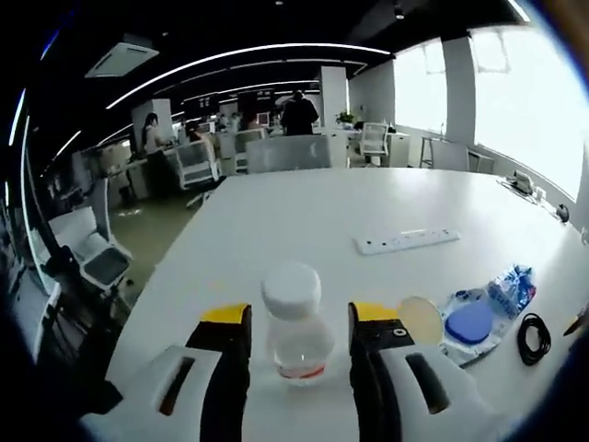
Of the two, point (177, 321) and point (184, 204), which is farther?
point (184, 204)

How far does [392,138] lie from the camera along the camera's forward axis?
2809 millimetres

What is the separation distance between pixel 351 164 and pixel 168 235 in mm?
3073

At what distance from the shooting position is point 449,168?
1087 millimetres

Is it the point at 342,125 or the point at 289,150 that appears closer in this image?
the point at 289,150

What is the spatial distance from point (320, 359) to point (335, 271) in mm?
227

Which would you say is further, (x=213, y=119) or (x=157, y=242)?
(x=213, y=119)

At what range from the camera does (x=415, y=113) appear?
9.647ft

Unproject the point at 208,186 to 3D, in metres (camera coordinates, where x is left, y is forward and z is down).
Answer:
(1.189, 2.298, -0.417)

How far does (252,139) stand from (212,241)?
2.07 metres

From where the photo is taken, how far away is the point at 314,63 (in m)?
4.17

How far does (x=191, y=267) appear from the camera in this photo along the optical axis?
1.152 feet

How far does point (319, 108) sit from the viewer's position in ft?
16.57

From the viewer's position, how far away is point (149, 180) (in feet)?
9.20

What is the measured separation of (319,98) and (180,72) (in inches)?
155.34

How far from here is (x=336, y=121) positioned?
3288mm

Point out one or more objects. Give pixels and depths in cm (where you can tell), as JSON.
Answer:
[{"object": "bagged blue disc", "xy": [469, 322]}, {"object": "coiled black cable", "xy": [532, 338]}, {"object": "white table", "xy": [294, 213], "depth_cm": 52.8}, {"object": "white power strip", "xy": [406, 242], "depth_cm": 38.4}, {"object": "blue packet", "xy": [510, 282]}, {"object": "paper cup", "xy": [421, 319], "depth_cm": 16.1}]

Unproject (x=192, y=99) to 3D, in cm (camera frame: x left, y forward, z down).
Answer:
(176.3, 239.1, -194.5)
